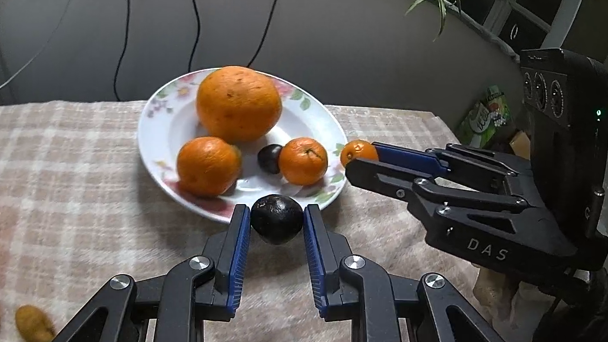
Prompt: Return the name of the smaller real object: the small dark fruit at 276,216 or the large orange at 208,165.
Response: the small dark fruit

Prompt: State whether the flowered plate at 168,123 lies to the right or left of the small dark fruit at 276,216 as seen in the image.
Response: left

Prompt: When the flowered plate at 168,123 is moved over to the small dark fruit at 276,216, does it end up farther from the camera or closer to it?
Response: closer

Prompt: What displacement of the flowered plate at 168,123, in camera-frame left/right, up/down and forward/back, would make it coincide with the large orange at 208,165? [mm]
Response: right 52 millimetres; down 30 millimetres; back 59 millimetres

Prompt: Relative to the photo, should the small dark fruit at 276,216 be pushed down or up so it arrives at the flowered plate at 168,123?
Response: up

